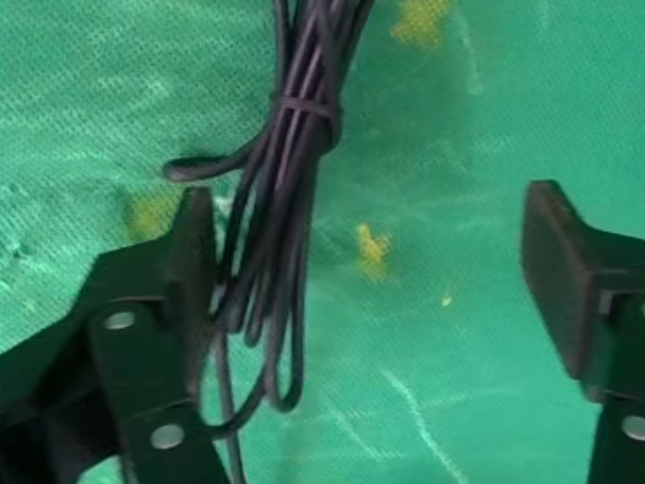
**Question:** Is the surface at (460, 363) or the surface at (619, 306) the nearer one?
**Answer:** the surface at (619, 306)

**Question:** Is the surface at (250, 415) or the surface at (154, 106) the nearer one?
**Answer:** the surface at (154, 106)

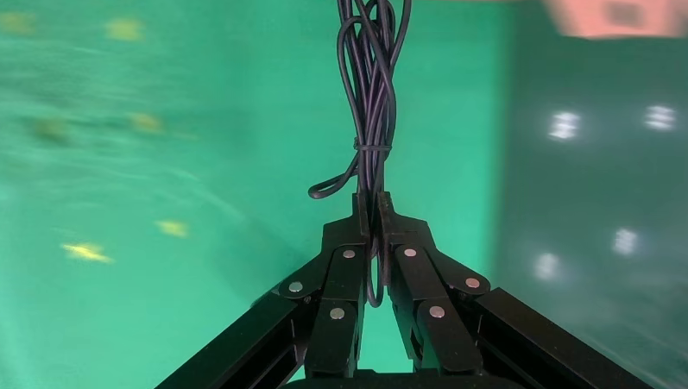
**Question:** Is the surface at (636, 180) or the surface at (496, 325) the nearer one?
**Answer:** the surface at (496, 325)

**Question:** Is the surface at (352, 137) or the surface at (532, 351) the nearer one?
**Answer:** the surface at (532, 351)

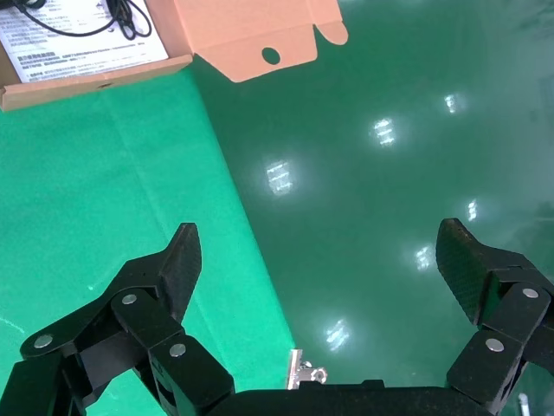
**Question:** Is the surface at (11, 243) or the surface at (376, 135) the nearer one?
**Answer:** the surface at (11, 243)

**Question:** Is the surface at (344, 166) or the surface at (418, 68) the nearer one?
**Answer:** the surface at (344, 166)

